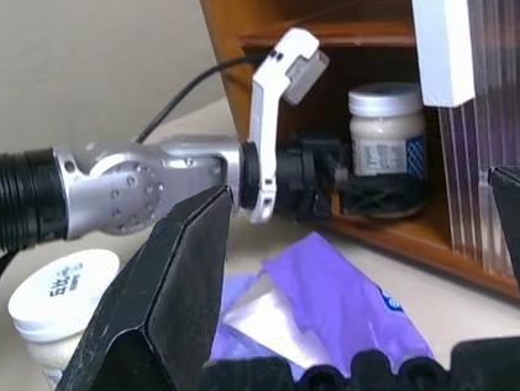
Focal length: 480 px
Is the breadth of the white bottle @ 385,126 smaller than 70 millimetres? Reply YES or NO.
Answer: YES
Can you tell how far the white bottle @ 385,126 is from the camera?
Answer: 12.8 inches
